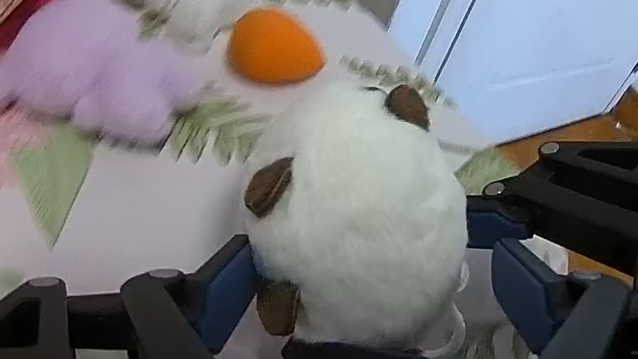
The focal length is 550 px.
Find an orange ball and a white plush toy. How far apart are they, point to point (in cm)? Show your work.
Orange ball: at (272, 48), depth ≈ 28.6 cm
White plush toy: at (354, 195), depth ≈ 14.5 cm
Gap across the image ≈ 7.4 cm
Depth gap = 28.6 - 14.5 = 14.1 cm
Distance = √(gap across the image² + depth gap²) = √(7.4² + 14.1²) = 15.9 cm
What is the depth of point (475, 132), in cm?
33.3
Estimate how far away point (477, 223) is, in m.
0.187
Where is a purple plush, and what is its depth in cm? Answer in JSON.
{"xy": [78, 58], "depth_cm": 23.0}
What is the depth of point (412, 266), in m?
0.146
